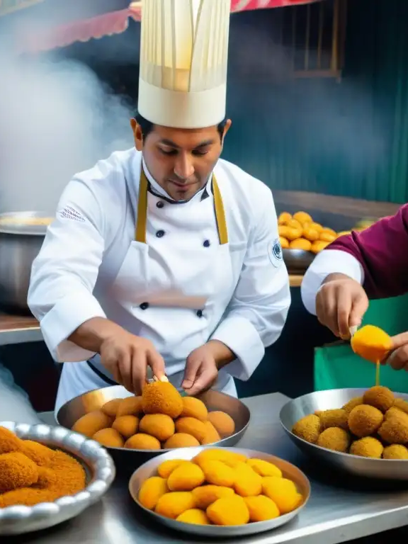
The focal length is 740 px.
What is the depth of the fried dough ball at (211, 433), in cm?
152.8
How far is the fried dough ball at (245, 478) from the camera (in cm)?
128.9
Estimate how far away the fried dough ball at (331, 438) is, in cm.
148.7
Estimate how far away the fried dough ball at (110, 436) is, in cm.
148.9
